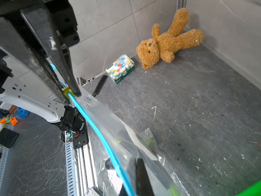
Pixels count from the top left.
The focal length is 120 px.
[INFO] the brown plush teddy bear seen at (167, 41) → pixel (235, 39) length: 282 mm
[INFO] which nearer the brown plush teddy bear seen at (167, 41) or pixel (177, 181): pixel (177, 181)
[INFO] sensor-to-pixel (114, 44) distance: 699 mm
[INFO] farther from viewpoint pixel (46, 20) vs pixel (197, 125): pixel (197, 125)
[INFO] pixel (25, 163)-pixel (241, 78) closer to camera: pixel (241, 78)
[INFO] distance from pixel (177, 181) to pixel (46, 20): 476 mm
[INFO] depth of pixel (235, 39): 459 mm
